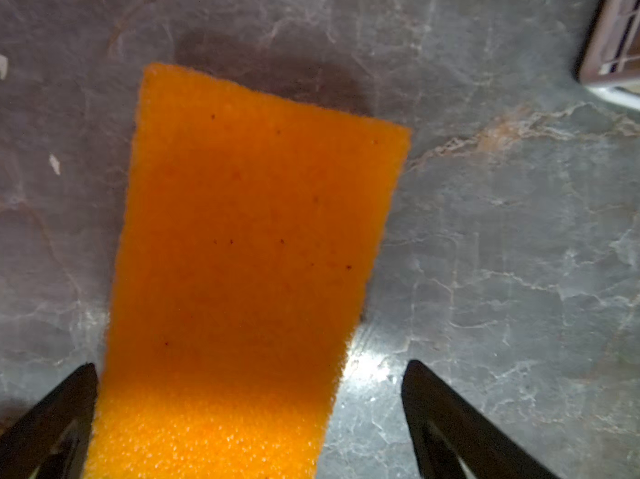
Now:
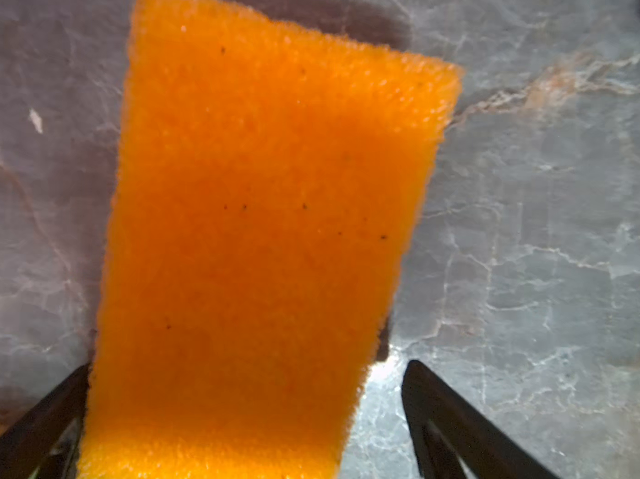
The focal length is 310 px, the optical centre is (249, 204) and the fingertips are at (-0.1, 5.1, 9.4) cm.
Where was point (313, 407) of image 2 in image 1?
[291, 415]
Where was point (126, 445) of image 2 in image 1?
[128, 448]
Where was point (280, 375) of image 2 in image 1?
[262, 386]
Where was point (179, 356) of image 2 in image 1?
[174, 369]
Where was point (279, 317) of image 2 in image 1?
[261, 335]
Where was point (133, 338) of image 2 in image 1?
[136, 354]
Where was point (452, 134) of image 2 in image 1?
[414, 174]
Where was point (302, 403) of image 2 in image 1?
[283, 411]
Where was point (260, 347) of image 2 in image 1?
[244, 361]
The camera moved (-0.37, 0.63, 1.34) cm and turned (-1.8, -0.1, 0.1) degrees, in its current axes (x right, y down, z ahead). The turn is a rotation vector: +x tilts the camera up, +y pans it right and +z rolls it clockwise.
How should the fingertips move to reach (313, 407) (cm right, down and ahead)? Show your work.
In image 1: (291, 415)
Lens distortion: small
With the camera's turn undone = (291, 415) rotated by (1.8, 0.1, -0.1) degrees = (291, 401)
Shift in x = 291 − 313 = -22 px
Pixels from centre = 291 − 249 = 42 px
Depth = (focal length × move right − pixels from centre × move ahead) / shift = (310 × (-0.37) − 42 × 1.34) / (-22) = (-114.7 − 56.28) / (-22) = -170.98 / (-22) = 7.8 cm
Right of the camera ≈ 1.6 cm
Down from the camera ≈ 4.8 cm
From the fingertips = (right, down, depth) − fingertips = (1.6, 4.8, 7.8) − (-0.1, 5.1, 9.4) = (1.7, -0.3, -1.6) cm
Between the fingers? maybe
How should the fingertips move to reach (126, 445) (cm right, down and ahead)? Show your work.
In image 1: (128, 448)
Lens distortion: small, but non-square pixels can throw off triangulation
Depth ≈ 7.9 cm
Right of the camera ≈ -3.2 cm
Down from the camera ≈ 5.8 cm
From the fingertips = (right, down, depth) − fingertips = (-3.2, 5.8, 7.9) − (-0.1, 5.1, 9.4) = (-3.1, 0.7, -1.5) cm
Between the fingers? maybe
